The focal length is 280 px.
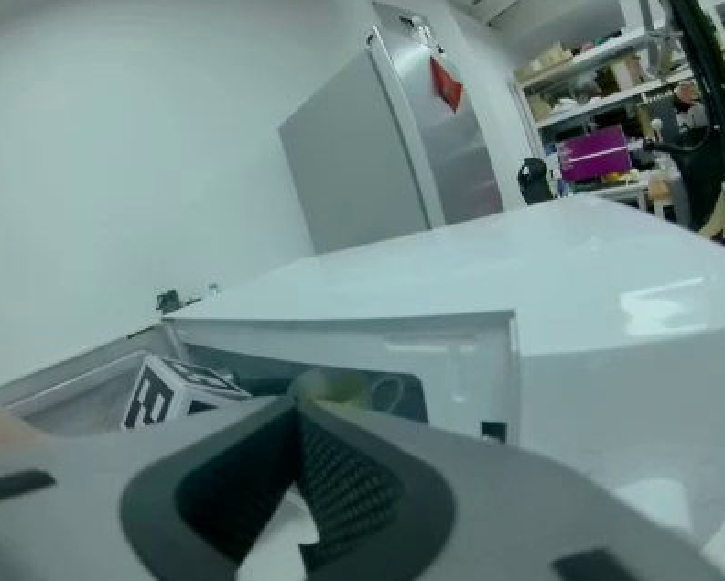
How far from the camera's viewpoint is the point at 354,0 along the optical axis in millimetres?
1005

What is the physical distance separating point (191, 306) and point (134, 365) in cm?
9.7

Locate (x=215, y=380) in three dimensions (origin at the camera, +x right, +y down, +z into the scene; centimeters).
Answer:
(-11.2, 7.4, 19.5)

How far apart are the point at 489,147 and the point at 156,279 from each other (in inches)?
72.61

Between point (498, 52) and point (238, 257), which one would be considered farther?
point (498, 52)

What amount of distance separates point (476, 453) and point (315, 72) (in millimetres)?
1452

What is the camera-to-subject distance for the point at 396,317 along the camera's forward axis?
0.421 ft

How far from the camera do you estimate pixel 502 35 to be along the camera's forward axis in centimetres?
235.0

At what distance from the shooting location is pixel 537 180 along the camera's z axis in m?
1.848

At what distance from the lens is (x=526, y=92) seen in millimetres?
2265

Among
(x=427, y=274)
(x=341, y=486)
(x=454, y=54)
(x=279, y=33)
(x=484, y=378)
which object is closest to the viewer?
(x=341, y=486)

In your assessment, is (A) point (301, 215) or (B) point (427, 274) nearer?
(B) point (427, 274)

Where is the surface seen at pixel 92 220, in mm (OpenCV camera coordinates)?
(-875, -207, 615)

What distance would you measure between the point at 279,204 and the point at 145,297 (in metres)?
0.600

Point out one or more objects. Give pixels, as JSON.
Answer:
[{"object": "white table", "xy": [594, 317]}]

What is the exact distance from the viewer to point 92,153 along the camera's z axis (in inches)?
22.90

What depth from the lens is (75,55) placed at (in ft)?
1.502

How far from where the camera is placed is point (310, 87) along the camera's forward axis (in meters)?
1.031
